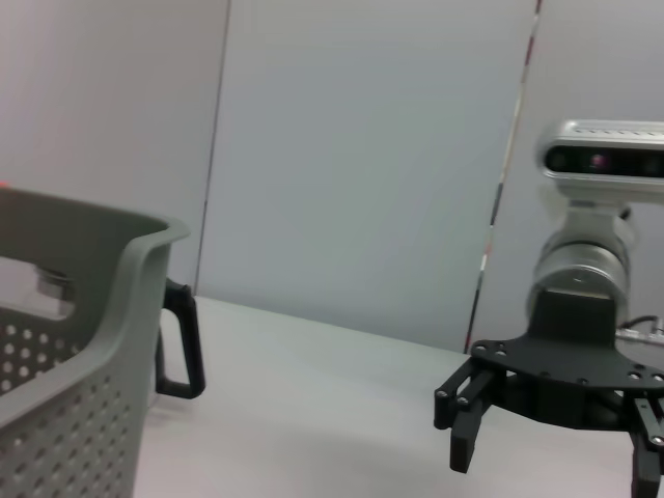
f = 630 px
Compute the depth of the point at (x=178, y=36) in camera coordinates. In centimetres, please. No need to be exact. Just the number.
74
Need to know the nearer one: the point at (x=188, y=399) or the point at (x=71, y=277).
point at (x=71, y=277)
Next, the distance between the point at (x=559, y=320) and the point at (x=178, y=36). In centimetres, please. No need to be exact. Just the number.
56
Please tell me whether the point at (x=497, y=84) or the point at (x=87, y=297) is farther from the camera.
point at (x=497, y=84)
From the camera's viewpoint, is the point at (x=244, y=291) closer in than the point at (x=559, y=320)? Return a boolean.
false
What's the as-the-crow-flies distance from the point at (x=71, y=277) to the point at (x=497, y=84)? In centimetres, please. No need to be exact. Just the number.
63
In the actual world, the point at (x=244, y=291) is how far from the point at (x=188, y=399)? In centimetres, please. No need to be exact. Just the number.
35
